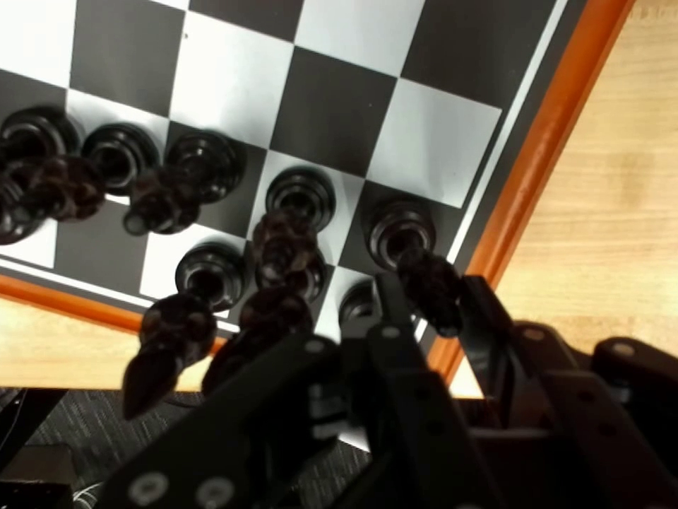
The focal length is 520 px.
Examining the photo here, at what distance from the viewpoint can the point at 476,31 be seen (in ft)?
0.591

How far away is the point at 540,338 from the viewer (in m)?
0.125

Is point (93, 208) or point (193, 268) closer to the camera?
point (93, 208)

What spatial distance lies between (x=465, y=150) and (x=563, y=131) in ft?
0.124

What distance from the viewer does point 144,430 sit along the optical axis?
1.563m

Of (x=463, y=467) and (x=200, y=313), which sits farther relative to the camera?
(x=200, y=313)

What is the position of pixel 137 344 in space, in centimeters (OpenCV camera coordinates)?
(-10.4, 4.6, 26.7)

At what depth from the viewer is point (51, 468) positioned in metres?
1.523

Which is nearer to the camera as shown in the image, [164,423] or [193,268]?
[193,268]

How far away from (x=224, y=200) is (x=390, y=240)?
0.070 metres

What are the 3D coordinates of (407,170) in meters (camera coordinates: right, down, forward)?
(0.027, -0.032, 0.201)

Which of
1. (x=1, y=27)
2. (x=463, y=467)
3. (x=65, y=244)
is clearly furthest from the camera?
(x=65, y=244)

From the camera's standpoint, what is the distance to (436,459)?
0.255ft

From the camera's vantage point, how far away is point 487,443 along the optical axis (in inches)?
3.64

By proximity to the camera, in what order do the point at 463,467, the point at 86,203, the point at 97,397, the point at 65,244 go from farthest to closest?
1. the point at 97,397
2. the point at 65,244
3. the point at 86,203
4. the point at 463,467

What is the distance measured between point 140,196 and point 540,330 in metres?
0.118

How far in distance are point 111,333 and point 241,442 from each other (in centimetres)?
20.2

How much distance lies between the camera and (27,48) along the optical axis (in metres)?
0.194

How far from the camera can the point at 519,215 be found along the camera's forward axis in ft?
0.693

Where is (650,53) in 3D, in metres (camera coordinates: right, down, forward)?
(0.118, -0.076, 0.196)

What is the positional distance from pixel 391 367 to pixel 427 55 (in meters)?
0.123

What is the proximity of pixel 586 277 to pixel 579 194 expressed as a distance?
4.0 centimetres

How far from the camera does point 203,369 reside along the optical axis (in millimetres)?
263
